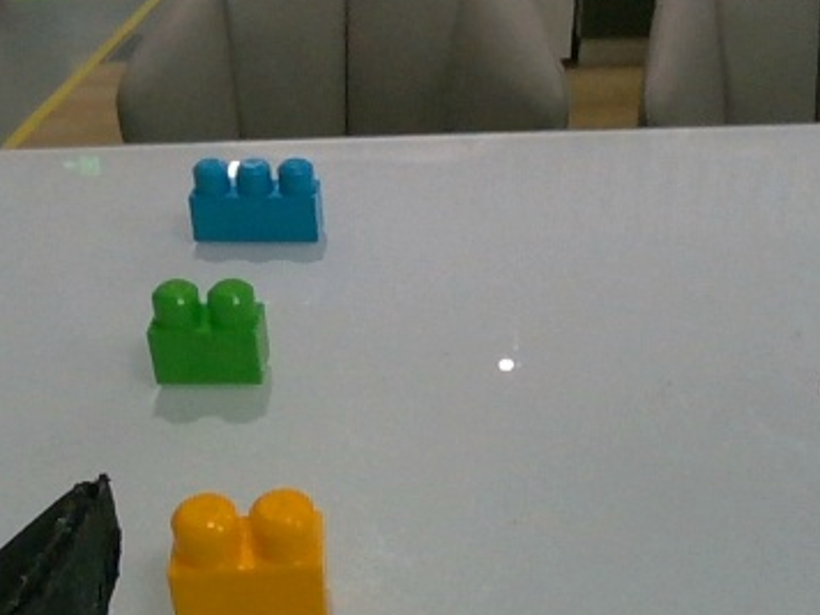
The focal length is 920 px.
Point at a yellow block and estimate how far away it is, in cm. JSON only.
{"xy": [247, 563], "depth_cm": 37.4}
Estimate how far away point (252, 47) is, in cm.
103.9
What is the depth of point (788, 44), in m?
1.043
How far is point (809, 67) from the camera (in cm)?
105.0
